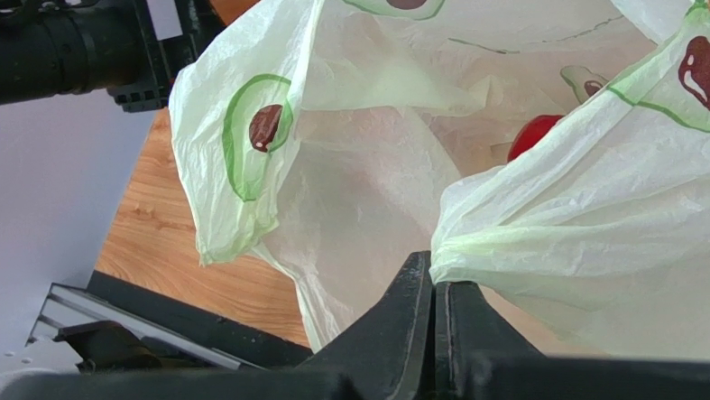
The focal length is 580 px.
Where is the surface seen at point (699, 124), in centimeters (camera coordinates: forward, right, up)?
(12.9, 8.2, 1.8)

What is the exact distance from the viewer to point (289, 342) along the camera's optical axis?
0.607 m

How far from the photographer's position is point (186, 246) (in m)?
0.728

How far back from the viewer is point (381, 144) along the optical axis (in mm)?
206

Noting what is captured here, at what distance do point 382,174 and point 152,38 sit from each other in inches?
11.76

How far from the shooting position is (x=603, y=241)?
127 mm

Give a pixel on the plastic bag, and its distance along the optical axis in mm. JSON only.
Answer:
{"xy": [677, 192], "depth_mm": 127}

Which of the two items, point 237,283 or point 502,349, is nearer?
point 502,349

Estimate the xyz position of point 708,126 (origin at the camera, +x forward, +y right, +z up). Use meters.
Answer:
(0.129, 0.084, 0.018)

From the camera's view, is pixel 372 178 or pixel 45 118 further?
pixel 45 118

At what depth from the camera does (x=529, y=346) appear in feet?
0.281

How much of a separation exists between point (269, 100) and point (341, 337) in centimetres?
11.0

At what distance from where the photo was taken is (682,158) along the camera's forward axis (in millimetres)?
128

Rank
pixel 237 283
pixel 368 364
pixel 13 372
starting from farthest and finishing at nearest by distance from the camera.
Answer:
pixel 237 283 → pixel 13 372 → pixel 368 364

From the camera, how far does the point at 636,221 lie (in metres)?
0.127

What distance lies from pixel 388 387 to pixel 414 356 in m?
0.014

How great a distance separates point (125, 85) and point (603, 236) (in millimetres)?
416

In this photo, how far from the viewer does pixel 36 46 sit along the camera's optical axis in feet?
1.295
